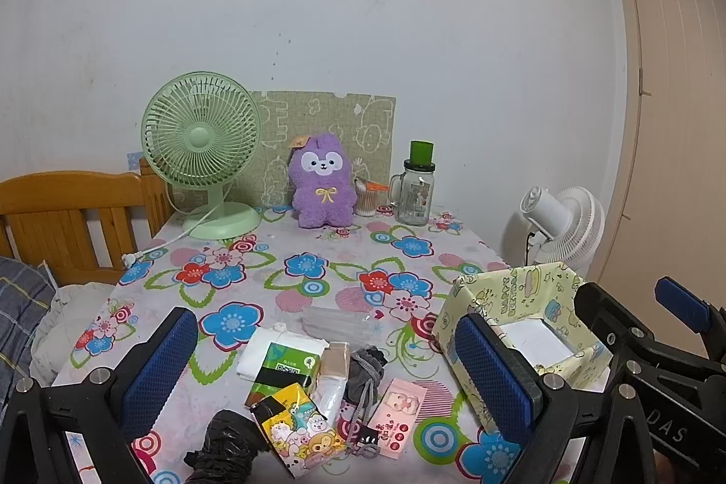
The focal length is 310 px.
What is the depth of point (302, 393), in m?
0.233
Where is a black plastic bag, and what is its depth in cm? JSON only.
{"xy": [215, 462], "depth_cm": 18.1}
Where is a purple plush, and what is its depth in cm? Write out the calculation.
Pixel: (322, 184)
Endpoints: (292, 184), (351, 178)
Apparent size = sqrt((351 - 292)^2 + (184 - 178)^2) = 59 px
Physical size: about 13.2 cm
Depth = focal length * physical size / apparent size = 310 * 13.2 / 59 = 69.4 cm
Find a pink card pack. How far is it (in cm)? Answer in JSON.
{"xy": [395, 417], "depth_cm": 24.9}
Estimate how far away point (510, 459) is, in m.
0.189
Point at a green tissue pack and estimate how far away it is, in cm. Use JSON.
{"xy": [289, 366], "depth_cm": 27.0}
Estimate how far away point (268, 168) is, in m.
0.753
